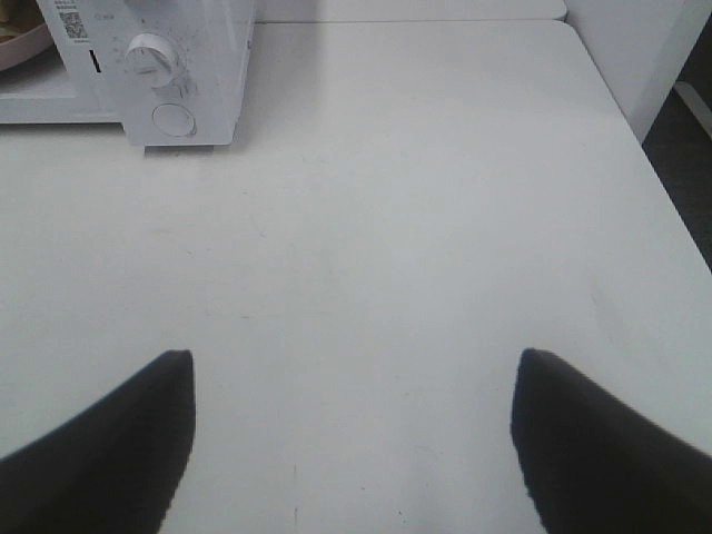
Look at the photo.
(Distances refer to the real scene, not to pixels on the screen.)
- pixel (690, 101) to pixel (477, 19) straight line: 149.2 centimeters
- distant one of pixel (690, 101), pixel (477, 19): pixel (690, 101)
- pixel (95, 376) range from camera: 38.3 centimeters
- pixel (362, 478) depth value: 34.1 centimeters
- pixel (473, 307) depth value: 41.9 centimeters
- distance camera to pixel (704, 343): 40.3 centimeters
- depth reading for pixel (313, 367): 38.7 centimeters
- pixel (473, 307) distance from pixel (362, 478): 15.0 centimeters
